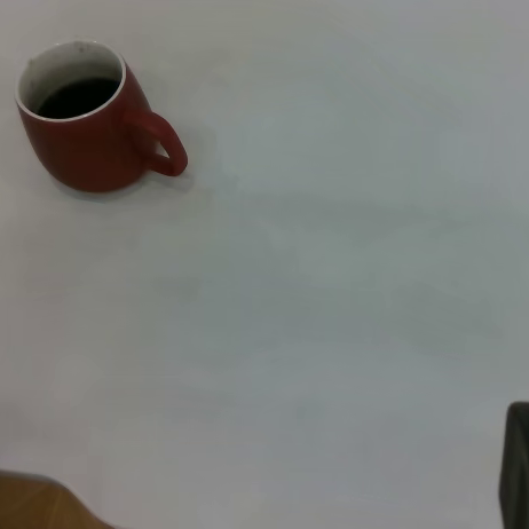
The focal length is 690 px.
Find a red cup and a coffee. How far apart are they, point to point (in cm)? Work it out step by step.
Red cup: at (100, 150), depth ≈ 52.4 cm
Coffee: at (87, 94), depth ≈ 54.4 cm
Difference in the image plane ≈ 4.9 cm
Depth difference = 54.4 − 52.4 = 2.0 cm
Total distance = √(difference in the image plane² + depth difference²) = √(4.9² + 2.0²) = 5.3 cm
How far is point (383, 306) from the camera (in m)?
0.527
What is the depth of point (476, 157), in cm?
59.6
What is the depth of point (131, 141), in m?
0.535
